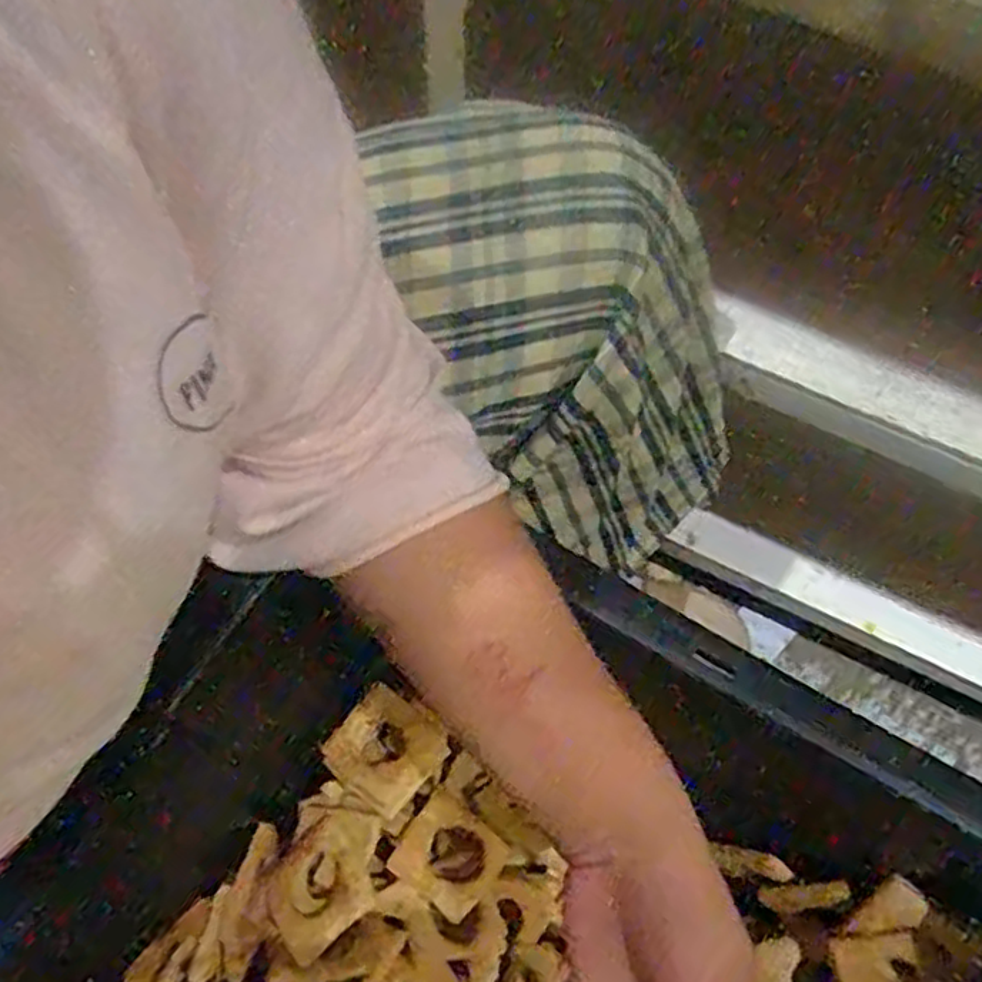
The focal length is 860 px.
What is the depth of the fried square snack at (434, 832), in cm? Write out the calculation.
Edges: (410, 822), (492, 889)
Actual size ≈ 6.3 cm
Size in the image = sqrt((492 - 410)^2 + (889 - 822)^2) = 106 px
Distance = focal length * actual size / size in the image = 860 * 6.3 / 106 = 51.1 cm
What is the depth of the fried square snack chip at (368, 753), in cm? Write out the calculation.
Edges: (425, 707), (351, 793)
Actual size ≈ 7.0 cm
Size in the image = sqrt((425 - 351)^2 + (793 - 707)^2) = 113 px
Distance = focal length * actual size / size in the image = 860 * 7.0 / 113 = 53.3 cm
